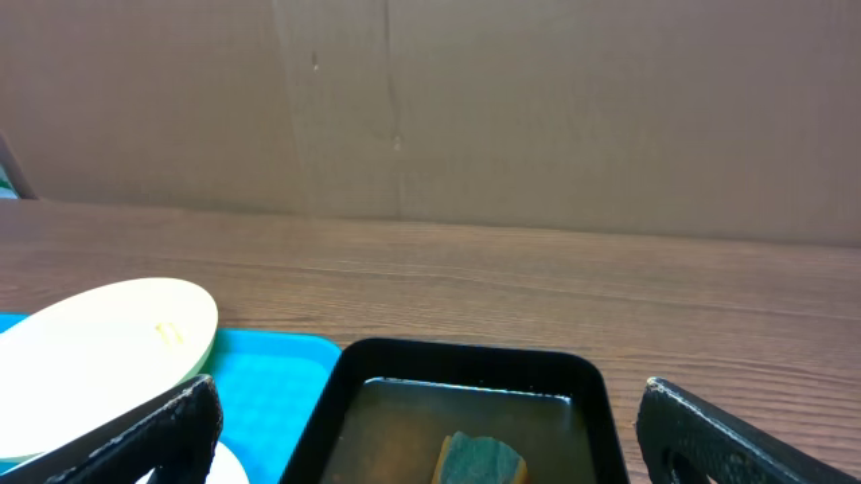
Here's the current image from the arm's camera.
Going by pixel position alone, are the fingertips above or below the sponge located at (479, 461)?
above
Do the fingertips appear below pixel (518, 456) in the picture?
no
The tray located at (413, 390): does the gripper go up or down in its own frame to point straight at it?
down
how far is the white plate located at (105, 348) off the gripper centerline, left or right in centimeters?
left 28.5
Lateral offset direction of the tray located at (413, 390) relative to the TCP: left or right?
left
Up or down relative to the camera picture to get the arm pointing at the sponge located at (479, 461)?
down
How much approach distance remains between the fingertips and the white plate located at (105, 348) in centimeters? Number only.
23.4
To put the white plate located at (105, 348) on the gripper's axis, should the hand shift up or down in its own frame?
down
